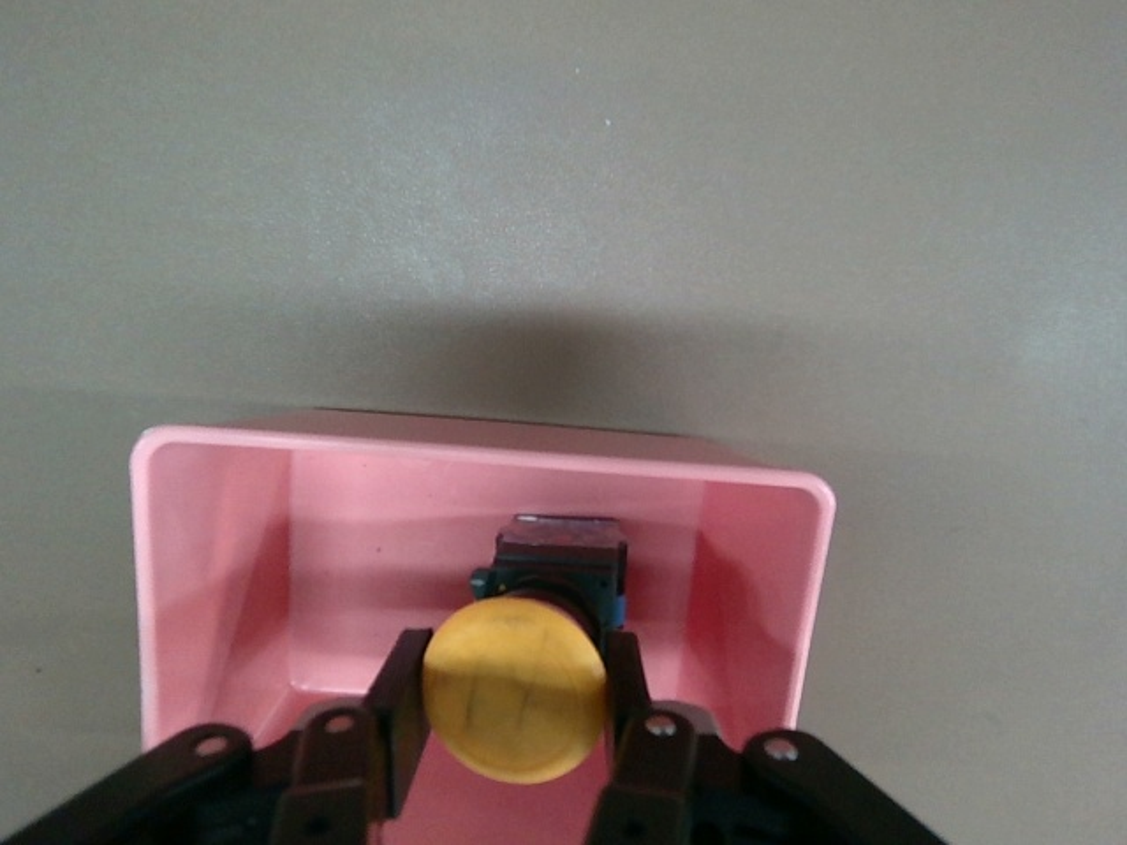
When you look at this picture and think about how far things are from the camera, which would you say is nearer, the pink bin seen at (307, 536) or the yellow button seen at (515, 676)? I'd say the yellow button.
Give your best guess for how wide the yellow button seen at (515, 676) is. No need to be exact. Close to 36 millimeters.
